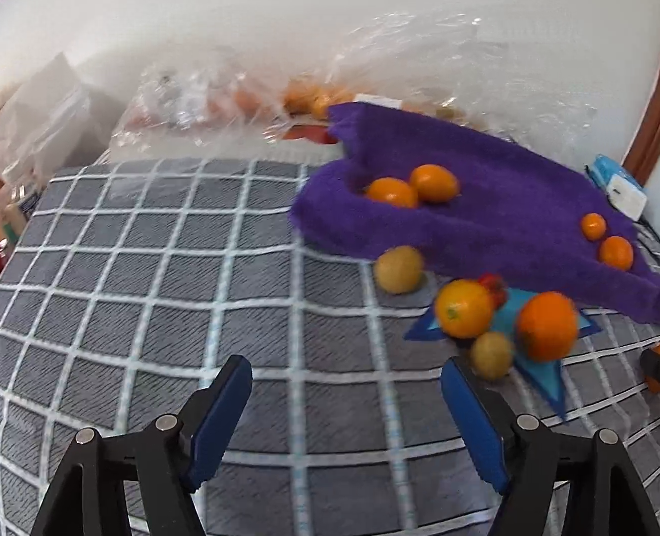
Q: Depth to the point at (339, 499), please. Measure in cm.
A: 9.7 cm
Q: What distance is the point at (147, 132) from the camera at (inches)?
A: 9.0 in
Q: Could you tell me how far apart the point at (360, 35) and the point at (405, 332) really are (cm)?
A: 36.9 cm
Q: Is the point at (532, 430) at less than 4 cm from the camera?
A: no
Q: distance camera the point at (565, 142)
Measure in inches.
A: 14.2 in
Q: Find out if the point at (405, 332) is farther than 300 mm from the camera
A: no
